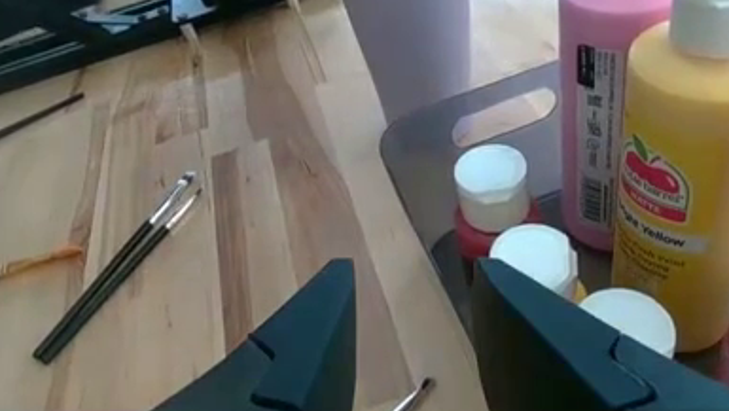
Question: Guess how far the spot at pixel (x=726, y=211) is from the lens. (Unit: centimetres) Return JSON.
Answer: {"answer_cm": 20.2}

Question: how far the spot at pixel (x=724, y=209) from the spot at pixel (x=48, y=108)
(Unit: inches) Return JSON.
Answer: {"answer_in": 21.4}

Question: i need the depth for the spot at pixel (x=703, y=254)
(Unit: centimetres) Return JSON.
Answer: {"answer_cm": 21.7}

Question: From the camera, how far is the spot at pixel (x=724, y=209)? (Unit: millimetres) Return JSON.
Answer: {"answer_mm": 201}

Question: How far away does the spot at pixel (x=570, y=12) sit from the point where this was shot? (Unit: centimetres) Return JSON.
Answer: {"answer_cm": 23.1}

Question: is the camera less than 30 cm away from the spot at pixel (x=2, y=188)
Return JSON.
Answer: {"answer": false}

